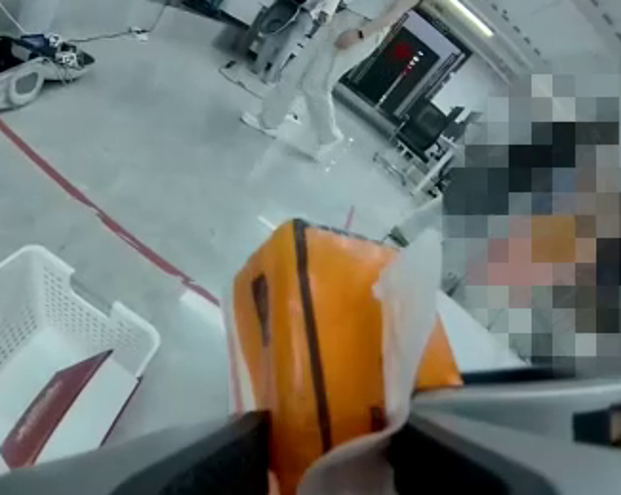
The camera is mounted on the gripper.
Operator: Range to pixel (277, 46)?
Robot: 2.88 metres.
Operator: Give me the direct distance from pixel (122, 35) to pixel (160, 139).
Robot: 1.54 metres.
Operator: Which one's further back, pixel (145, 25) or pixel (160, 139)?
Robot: Pixel (145, 25).
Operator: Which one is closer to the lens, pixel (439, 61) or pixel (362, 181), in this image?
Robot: Pixel (362, 181).
